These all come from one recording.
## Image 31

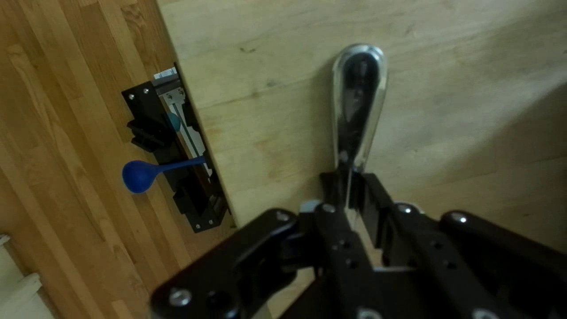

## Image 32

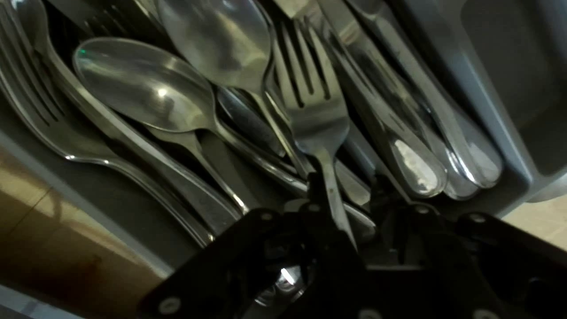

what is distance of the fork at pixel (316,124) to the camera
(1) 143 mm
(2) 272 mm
1
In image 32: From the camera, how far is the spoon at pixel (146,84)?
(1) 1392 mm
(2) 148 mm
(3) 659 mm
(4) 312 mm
2
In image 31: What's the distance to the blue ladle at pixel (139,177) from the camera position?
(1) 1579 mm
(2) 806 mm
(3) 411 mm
2
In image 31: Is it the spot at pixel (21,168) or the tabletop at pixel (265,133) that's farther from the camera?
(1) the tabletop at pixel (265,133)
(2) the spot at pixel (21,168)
2
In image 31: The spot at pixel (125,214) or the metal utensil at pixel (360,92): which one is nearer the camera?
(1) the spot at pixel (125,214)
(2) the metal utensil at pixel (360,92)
2
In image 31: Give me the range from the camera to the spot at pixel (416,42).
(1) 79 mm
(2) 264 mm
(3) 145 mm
3
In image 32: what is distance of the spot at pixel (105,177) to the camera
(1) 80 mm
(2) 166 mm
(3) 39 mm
2
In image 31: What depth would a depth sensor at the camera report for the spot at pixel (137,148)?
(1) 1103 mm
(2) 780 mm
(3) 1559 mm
1
